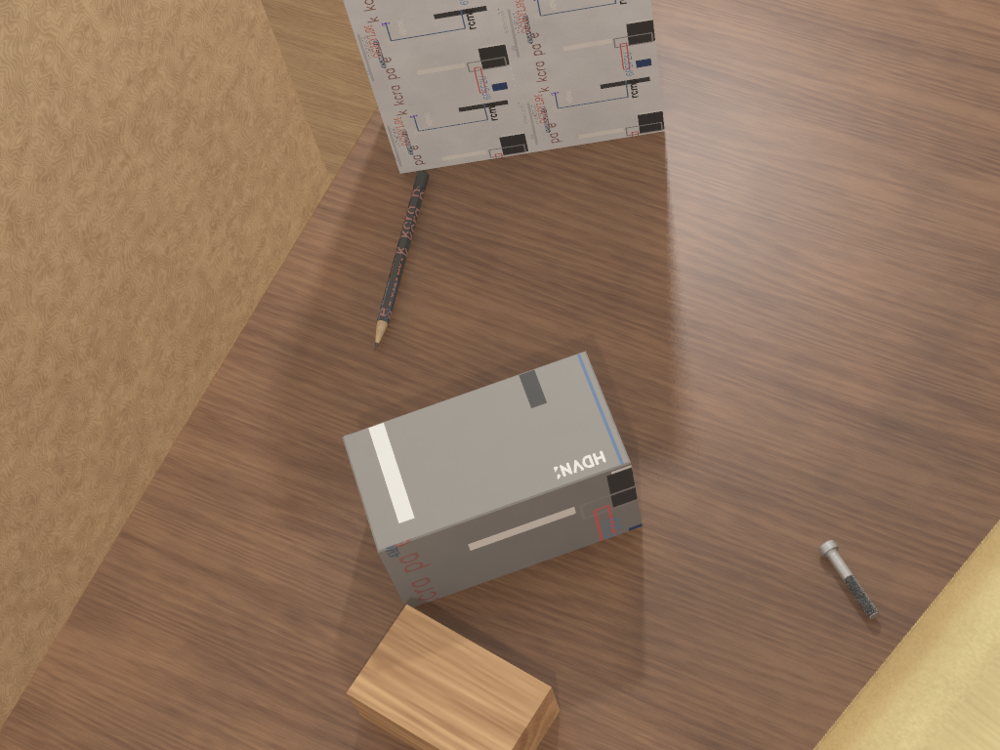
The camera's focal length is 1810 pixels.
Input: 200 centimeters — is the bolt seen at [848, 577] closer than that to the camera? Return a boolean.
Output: true
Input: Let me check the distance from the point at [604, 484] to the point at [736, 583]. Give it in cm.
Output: 9.1 centimeters
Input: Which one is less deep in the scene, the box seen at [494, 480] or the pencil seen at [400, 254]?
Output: the box
